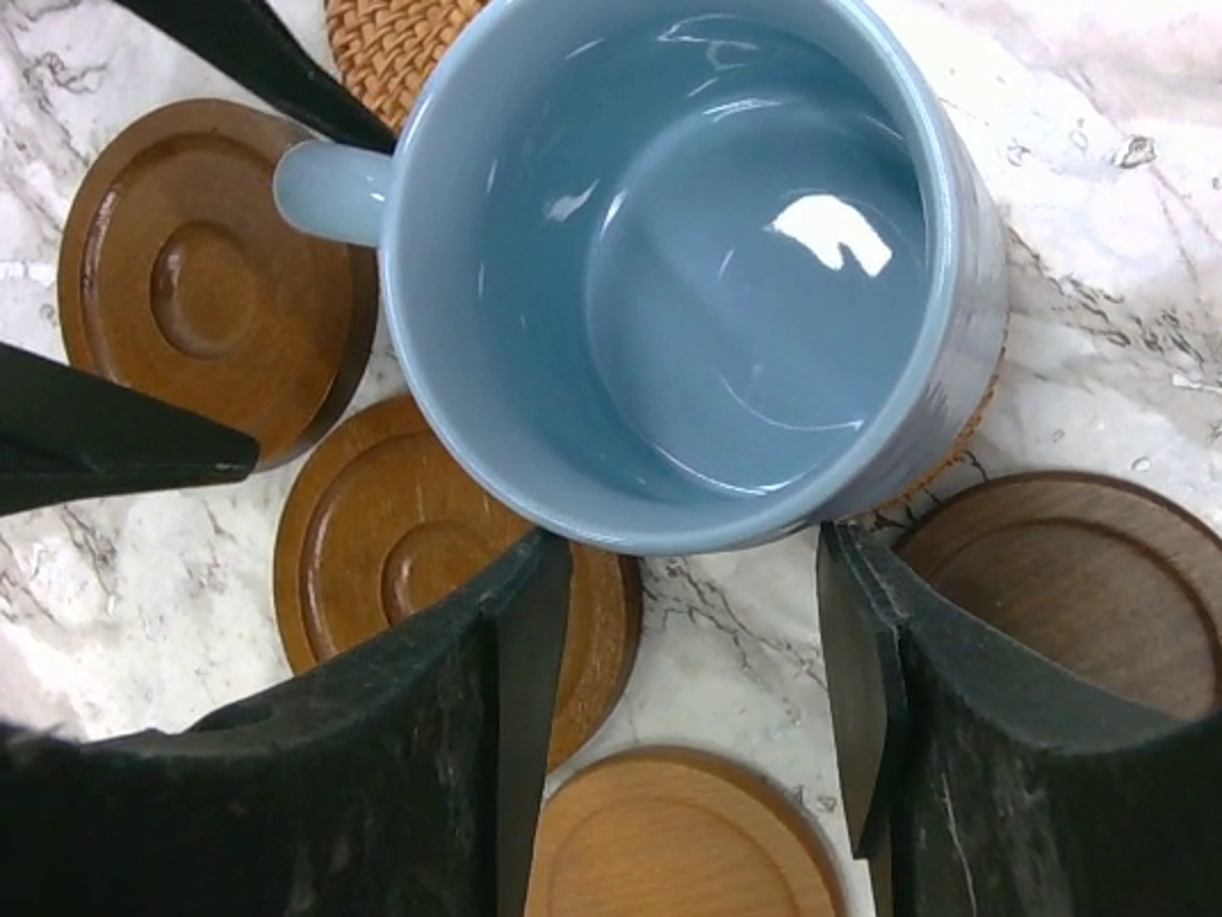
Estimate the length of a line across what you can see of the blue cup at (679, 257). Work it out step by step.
Physical size ≈ 8.9 cm
Edge pixels: (434, 430), (927, 84)
Apparent size = √((927 - 434)² + (430 - 84)²) = 602 px
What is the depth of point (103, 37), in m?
0.28
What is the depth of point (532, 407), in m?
0.17
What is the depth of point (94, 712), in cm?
29.2
